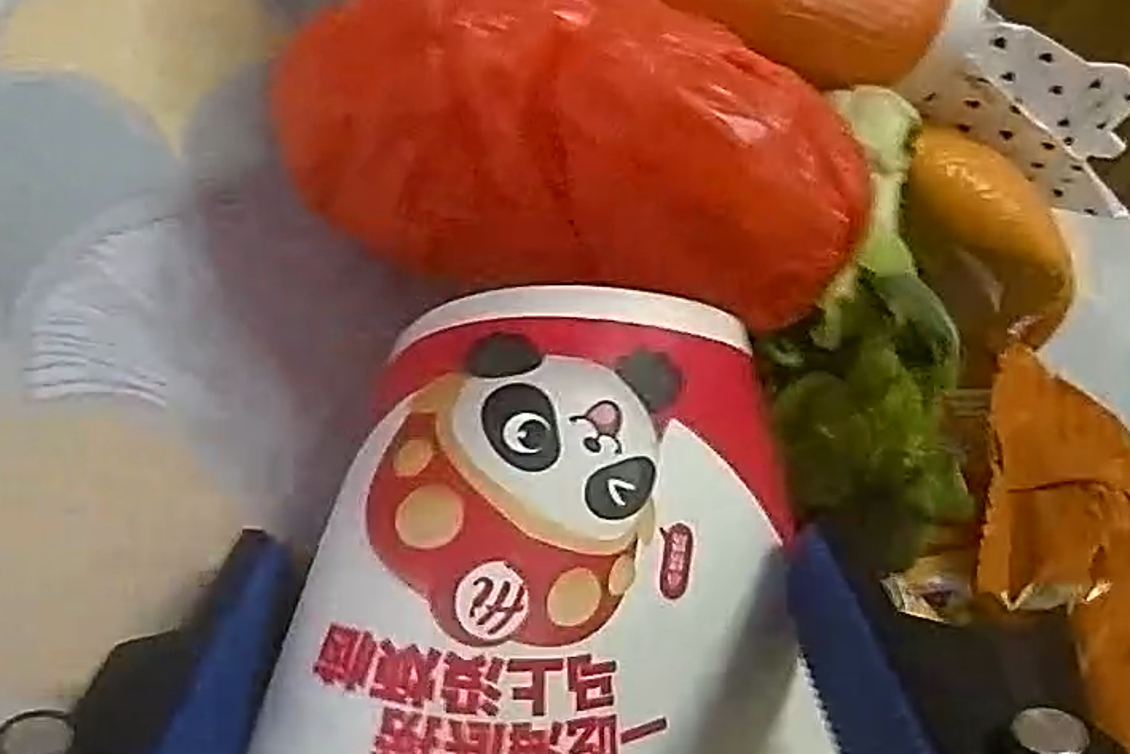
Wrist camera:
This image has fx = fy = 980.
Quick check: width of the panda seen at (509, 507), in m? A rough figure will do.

0.03 metres

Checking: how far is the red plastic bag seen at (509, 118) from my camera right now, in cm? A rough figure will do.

12 centimetres

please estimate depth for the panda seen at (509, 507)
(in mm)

102 millimetres

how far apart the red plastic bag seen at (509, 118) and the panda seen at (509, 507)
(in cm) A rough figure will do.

5 centimetres

